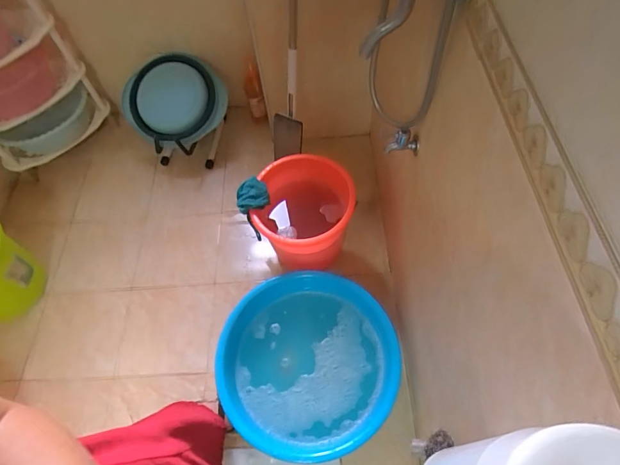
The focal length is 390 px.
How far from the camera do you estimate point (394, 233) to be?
127.3 cm

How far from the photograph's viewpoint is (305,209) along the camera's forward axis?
1375mm

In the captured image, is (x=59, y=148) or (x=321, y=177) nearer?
(x=321, y=177)

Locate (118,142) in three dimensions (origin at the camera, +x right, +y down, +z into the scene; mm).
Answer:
(-833, -392, 1682)

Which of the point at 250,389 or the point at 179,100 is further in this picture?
the point at 179,100

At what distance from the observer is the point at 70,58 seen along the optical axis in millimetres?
1382

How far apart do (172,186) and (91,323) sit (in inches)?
24.56

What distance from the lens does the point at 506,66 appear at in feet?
1.517

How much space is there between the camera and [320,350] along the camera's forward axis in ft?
3.692

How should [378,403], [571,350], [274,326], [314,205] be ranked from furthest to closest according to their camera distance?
[314,205] > [274,326] > [378,403] > [571,350]

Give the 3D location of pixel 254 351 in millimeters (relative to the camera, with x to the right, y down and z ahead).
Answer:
(-163, 352, 1138)

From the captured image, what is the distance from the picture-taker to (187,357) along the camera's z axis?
1225mm

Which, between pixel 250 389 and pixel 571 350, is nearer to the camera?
pixel 571 350

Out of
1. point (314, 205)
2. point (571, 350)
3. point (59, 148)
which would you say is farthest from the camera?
point (59, 148)

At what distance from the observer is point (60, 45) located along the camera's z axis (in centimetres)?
133.1

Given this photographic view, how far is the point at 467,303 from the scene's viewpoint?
65.4 cm

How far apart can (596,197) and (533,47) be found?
0.607ft

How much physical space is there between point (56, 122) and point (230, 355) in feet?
3.575

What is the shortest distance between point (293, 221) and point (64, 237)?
2.878ft

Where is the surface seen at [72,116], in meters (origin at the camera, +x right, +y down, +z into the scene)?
(-0.899, -0.437, 1.458)

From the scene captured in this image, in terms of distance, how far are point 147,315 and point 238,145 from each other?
78.7cm

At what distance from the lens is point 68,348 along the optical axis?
1.255 m

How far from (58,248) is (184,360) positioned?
680 millimetres
